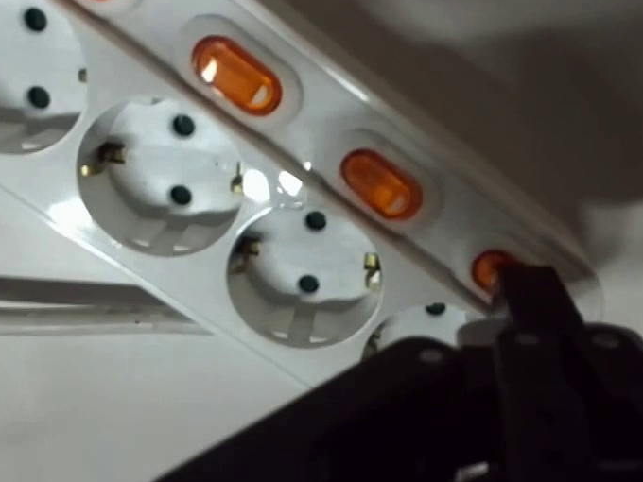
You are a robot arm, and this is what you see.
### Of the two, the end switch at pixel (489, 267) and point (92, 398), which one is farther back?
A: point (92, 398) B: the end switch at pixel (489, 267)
A

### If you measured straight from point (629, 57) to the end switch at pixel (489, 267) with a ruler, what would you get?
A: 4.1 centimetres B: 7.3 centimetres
B

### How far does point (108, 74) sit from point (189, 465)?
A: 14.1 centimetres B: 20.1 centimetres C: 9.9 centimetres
C

